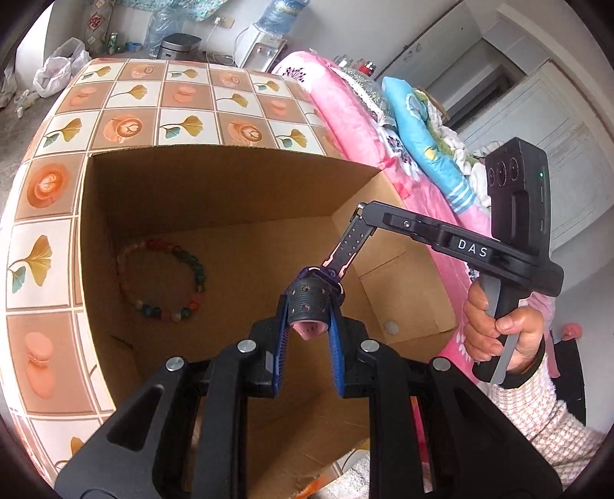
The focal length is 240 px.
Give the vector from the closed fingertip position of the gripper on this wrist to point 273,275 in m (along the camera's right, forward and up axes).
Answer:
(-0.039, 0.129, 0.001)

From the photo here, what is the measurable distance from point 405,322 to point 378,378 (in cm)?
24.1

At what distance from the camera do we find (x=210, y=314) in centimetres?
20.1

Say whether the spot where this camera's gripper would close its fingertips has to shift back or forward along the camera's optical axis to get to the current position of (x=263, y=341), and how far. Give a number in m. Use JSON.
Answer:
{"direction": "back", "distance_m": 0.046}

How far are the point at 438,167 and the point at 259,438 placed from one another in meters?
0.794

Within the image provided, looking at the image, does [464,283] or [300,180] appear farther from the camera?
[464,283]

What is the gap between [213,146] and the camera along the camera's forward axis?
5.84 inches

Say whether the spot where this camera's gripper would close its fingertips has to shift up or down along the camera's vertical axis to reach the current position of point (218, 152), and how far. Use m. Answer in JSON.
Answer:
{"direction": "up", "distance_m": 0.103}

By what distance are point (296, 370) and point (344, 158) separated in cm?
40.8

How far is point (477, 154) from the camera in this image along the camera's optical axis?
4.806ft

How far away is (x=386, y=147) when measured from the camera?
21.29 inches

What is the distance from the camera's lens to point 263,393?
67 millimetres

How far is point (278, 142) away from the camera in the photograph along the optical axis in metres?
0.380

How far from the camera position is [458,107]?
103.09 inches

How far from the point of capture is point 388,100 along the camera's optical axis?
0.662 m

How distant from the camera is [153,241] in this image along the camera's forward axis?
0.633 feet

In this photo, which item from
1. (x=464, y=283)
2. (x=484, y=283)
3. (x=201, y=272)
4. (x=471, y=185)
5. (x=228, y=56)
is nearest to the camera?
(x=484, y=283)

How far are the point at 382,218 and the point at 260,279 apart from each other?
0.143 metres

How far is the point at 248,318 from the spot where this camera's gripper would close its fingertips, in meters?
0.115

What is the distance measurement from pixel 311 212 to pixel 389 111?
0.560 m

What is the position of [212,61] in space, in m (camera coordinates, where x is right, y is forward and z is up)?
(-0.735, 1.291, 1.401)

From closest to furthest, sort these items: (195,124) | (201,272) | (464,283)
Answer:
(201,272), (195,124), (464,283)

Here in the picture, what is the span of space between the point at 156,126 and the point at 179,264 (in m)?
0.215

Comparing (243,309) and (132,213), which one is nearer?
(132,213)

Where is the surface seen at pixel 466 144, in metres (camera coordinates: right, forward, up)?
(1.830, 2.104, 1.164)

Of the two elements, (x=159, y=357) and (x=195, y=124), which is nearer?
(x=159, y=357)

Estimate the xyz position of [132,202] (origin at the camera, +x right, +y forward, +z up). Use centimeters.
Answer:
(-14.0, 14.8, 3.4)
